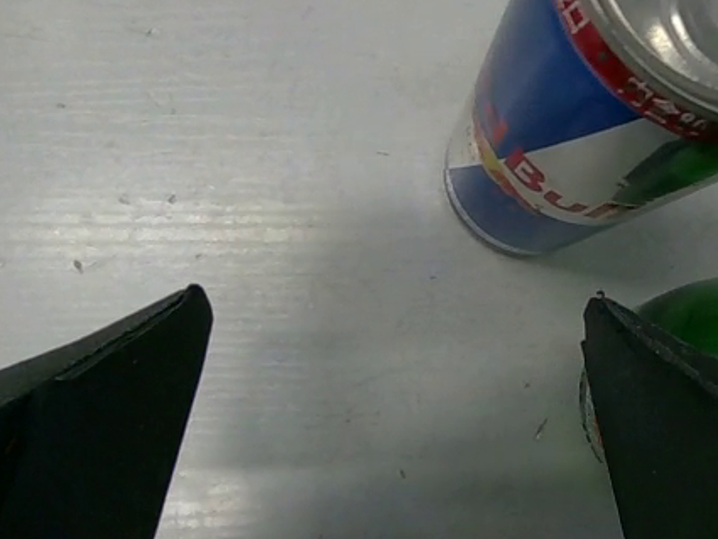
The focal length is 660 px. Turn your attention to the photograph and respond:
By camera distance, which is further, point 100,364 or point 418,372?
point 418,372

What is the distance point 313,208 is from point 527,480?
10.6 cm

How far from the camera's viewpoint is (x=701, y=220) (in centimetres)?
20.7

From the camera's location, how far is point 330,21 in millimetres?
214

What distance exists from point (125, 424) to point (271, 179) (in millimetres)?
109

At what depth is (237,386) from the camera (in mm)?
204

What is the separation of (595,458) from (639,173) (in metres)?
0.128

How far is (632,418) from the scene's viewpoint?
4.44 inches

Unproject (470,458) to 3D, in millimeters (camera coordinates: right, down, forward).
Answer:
(34, 57, 202)

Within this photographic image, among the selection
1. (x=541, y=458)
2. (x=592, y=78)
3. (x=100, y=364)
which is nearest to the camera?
(x=592, y=78)

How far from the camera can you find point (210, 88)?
212 mm

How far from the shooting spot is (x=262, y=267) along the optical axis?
20.7cm

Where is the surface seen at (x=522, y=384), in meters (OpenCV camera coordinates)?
(0.051, 0.036, 0.203)

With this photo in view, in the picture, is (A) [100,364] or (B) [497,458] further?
(B) [497,458]

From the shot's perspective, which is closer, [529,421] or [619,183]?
[619,183]

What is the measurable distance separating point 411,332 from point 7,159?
135 millimetres

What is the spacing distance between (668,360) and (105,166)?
174mm

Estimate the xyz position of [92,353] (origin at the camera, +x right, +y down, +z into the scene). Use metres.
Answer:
(-0.042, 0.013, 0.109)

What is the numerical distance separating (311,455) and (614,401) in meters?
0.105

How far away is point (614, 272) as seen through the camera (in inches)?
8.11

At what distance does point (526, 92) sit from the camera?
10.5 centimetres

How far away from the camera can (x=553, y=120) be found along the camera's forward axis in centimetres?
10.2

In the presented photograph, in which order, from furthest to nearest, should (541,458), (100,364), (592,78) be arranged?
(541,458) → (100,364) → (592,78)
